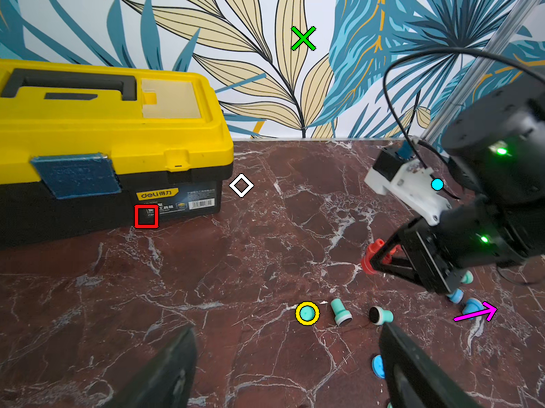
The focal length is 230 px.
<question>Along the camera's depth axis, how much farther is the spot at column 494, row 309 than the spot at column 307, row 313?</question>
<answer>67 millimeters</answer>
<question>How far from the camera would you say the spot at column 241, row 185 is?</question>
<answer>501 millimeters</answer>
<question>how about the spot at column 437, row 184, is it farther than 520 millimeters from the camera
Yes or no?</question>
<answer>no</answer>
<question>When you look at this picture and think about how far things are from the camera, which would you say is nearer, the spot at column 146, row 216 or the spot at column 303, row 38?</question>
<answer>the spot at column 146, row 216</answer>
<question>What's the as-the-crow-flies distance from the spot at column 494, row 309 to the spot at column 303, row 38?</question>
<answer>661 millimeters</answer>
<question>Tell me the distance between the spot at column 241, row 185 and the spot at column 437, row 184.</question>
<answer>362 millimeters</answer>
